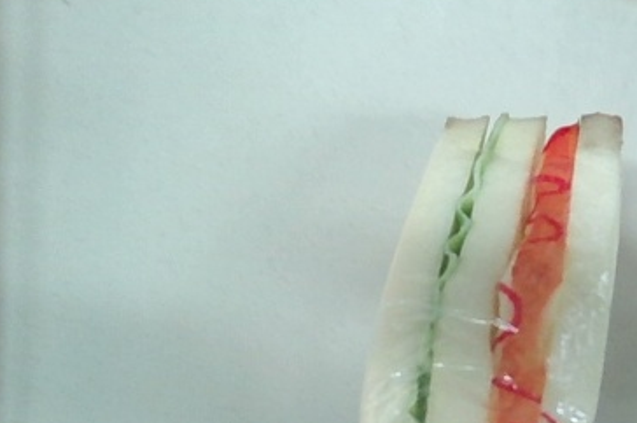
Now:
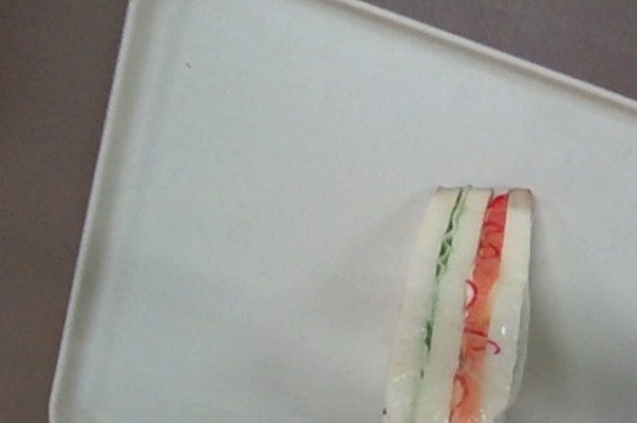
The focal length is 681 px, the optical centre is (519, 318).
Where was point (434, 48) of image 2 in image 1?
out of view
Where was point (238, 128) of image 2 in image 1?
[151, 87]
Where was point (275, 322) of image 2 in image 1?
[240, 351]
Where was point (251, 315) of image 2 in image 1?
[206, 344]
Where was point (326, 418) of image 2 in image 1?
out of view
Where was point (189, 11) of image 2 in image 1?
out of view
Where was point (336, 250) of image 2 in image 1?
[310, 246]
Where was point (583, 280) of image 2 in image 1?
out of view
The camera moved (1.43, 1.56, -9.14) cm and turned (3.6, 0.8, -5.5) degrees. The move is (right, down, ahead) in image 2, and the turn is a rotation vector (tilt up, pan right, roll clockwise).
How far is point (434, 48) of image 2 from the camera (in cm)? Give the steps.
Match in image 1: out of view, so can't triangulate
Depth ≈ 30.4 cm
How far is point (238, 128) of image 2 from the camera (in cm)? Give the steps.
Match in image 1: (151, 87)
Lens distortion: small
With the camera's turn undone = (151, 87) rotated by (-3.6, -0.8, 5.5) degrees = (168, 98)
Shift in x = 168 − 238 = -70 px
Pixels from centre = 168 − 519 = -351 px
Depth = (focal length × move right − pixels from centre × move ahead) ÷ shift = (681 × 1.43 − (-351) × (-9.14)) ÷ (-70) = (973.83 − 3208.14) ÷ (-70) = -2234.31 ÷ (-70) = 31.9 cm
